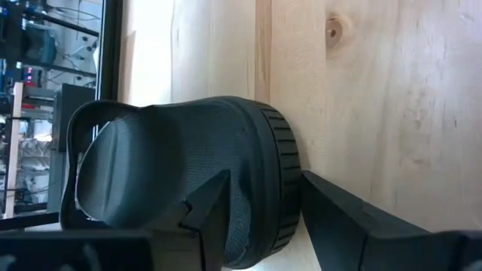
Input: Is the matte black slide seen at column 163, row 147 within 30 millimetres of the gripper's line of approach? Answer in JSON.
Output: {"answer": false}
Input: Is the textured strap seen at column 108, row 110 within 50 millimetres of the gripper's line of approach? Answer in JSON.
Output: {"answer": false}
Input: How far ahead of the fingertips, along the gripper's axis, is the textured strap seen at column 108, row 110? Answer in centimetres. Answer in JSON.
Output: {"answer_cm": 8.6}
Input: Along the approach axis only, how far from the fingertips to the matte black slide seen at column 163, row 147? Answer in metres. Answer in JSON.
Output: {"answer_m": 0.044}
